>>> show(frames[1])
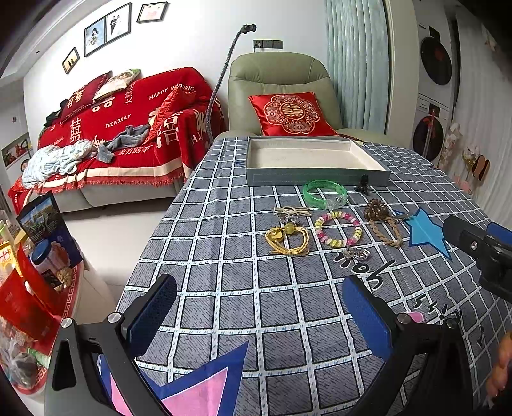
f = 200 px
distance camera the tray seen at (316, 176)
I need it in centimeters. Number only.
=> 33.0
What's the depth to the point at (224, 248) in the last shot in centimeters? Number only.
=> 23.7
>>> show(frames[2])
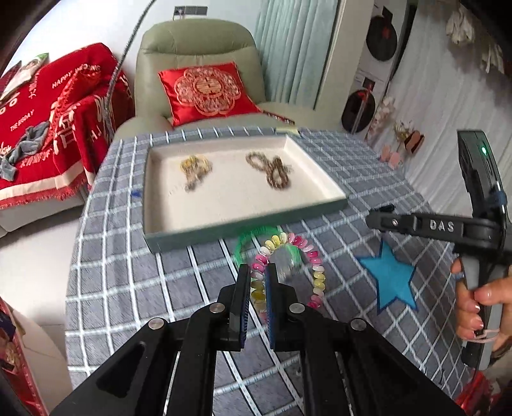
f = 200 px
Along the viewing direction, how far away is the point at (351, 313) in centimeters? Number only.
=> 19.0
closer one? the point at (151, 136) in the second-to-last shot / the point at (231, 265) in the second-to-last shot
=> point at (231, 265) in the second-to-last shot
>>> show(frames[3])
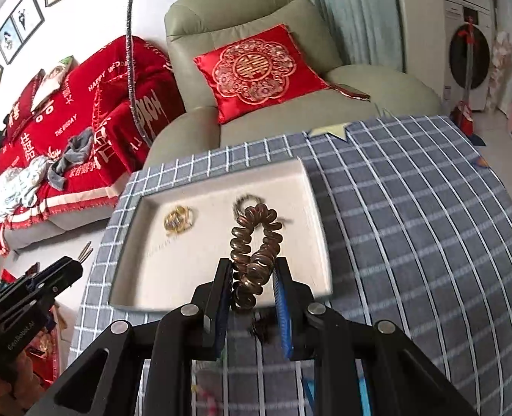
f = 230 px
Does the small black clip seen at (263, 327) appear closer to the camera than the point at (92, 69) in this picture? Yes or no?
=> yes
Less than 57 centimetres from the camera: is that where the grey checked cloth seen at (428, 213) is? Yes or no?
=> yes
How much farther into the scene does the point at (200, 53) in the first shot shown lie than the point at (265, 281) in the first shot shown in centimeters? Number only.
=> 103.2
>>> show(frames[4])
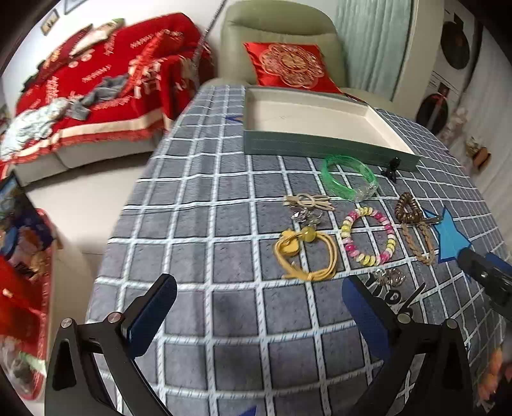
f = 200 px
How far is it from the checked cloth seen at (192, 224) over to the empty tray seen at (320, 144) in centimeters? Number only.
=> 17.6
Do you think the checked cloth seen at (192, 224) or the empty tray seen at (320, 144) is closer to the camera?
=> checked cloth
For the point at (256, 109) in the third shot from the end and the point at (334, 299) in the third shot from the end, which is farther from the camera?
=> point at (256, 109) in the third shot from the end
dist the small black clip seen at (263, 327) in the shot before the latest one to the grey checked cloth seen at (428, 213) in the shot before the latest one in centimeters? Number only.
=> 25.3
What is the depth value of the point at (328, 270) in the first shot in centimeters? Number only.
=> 20.1
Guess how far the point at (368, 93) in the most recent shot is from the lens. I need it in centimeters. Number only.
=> 78.3
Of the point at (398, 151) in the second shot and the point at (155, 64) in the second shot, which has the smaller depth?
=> point at (155, 64) in the second shot
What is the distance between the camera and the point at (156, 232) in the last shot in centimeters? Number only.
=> 16.9
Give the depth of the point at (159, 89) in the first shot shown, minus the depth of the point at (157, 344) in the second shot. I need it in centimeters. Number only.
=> 113.8
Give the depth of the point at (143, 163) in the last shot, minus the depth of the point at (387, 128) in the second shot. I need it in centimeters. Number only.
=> -66.3
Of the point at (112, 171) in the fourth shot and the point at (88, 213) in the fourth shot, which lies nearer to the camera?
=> point at (88, 213) in the fourth shot
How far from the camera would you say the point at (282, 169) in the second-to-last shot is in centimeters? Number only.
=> 35.1
